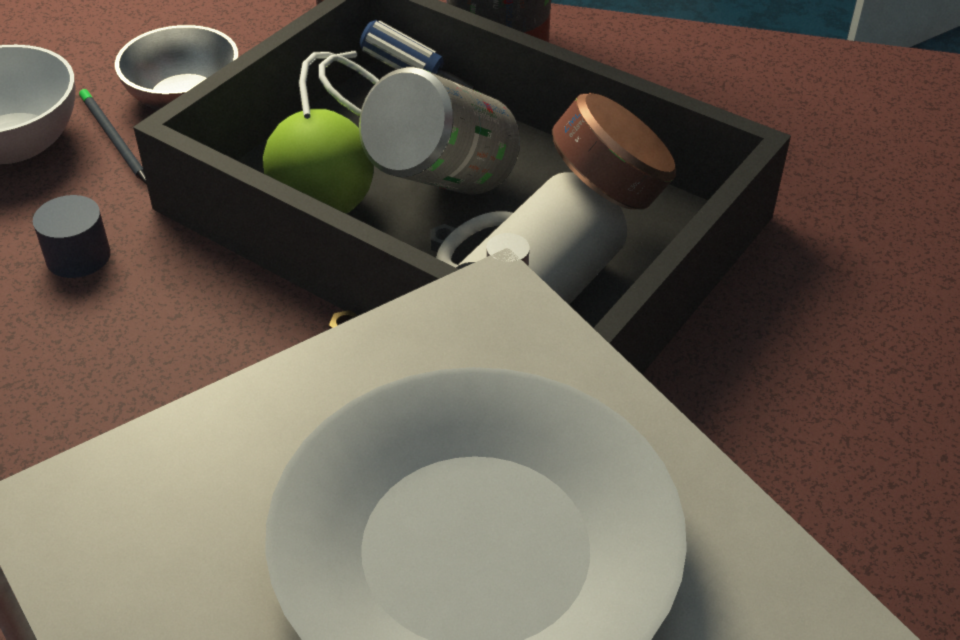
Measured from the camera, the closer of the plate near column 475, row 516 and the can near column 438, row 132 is the plate.
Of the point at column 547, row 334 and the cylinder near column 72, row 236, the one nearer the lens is the point at column 547, row 334.
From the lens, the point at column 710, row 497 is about 48 cm away.
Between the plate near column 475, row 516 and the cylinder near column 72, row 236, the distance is 49 cm.
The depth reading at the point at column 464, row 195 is 94 cm.
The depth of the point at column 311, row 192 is 87 cm.
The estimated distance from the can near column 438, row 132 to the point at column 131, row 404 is 27 cm.
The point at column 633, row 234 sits 91 cm from the camera.
